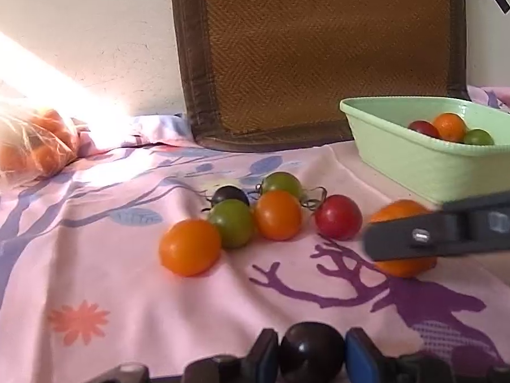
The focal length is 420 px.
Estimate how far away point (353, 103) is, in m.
0.39
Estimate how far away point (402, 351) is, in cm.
18.2
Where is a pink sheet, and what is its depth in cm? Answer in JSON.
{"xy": [48, 289], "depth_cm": 19.3}
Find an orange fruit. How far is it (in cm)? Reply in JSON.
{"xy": [190, 246], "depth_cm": 21.3}
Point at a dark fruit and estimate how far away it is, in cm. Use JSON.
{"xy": [312, 348], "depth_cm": 14.1}
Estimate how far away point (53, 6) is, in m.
0.34
